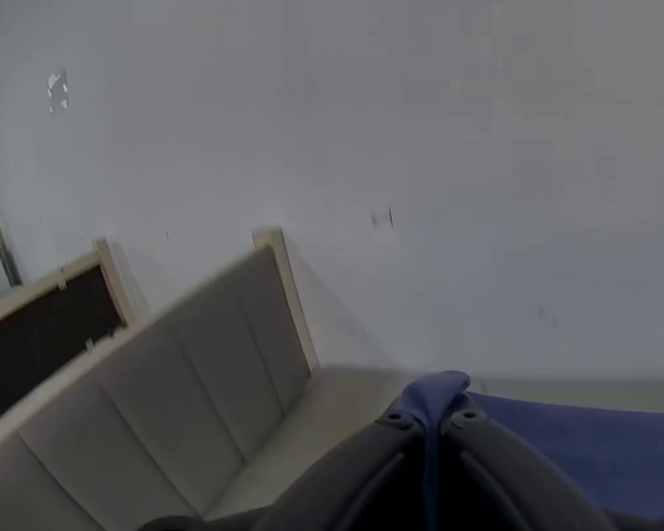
Of pixel (232, 530) and pixel (300, 466), the one with the larger depth is pixel (300, 466).
Of the two, pixel (306, 109) and pixel (514, 85), the one nearest the camera is pixel (514, 85).
Of pixel (644, 174) and pixel (162, 11), the shallower in depth is pixel (644, 174).
In the real scene, pixel (232, 530) and pixel (644, 174) are separated by 69.8 centimetres, point to point.
The camera sees pixel (576, 329) at a depth of 62.1 centimetres.
The direct distance between pixel (514, 85) and pixel (306, 109) works out to 40.9 centimetres.
The direct distance between pixel (576, 329) and pixel (162, 11) works out to 128.9 centimetres.
